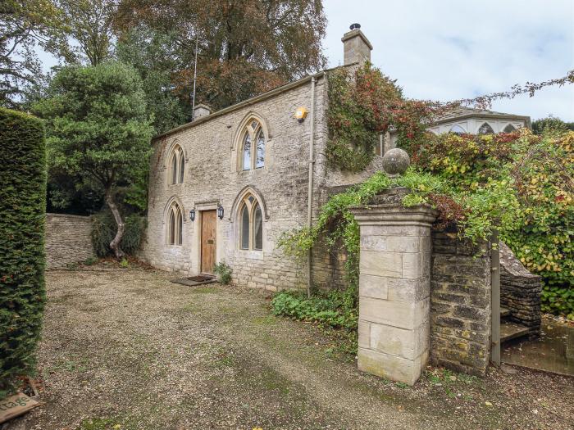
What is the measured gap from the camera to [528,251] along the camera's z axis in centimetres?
560

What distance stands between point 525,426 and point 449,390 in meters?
0.67

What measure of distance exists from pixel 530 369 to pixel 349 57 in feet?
28.0

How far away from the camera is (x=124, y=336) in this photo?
15.8ft

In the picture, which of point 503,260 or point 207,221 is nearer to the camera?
point 503,260

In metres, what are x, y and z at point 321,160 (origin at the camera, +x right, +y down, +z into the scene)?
(0.83, -1.30, 7.18)

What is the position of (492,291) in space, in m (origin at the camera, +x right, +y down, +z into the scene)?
(2.65, 0.98, 3.92)

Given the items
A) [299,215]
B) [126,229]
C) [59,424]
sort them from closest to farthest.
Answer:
[59,424]
[299,215]
[126,229]

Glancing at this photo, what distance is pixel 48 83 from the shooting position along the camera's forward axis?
1234 cm

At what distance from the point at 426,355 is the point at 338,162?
492 cm

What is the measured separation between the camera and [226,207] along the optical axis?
9344 mm

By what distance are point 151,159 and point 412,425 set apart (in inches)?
502

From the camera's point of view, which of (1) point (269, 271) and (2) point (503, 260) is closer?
(2) point (503, 260)

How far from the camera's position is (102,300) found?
23.0 ft

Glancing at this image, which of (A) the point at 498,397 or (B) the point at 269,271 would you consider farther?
(B) the point at 269,271

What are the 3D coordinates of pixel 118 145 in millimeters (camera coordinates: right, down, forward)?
(-6048, -2502, 10891)

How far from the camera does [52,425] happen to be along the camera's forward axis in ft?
8.65

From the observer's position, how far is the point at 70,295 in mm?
7379

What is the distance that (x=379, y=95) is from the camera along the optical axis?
331 inches

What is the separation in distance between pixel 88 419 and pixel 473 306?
13.5 feet

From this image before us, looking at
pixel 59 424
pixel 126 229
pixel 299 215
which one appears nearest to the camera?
pixel 59 424

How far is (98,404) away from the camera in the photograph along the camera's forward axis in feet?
9.80

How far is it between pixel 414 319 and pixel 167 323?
4.20 meters
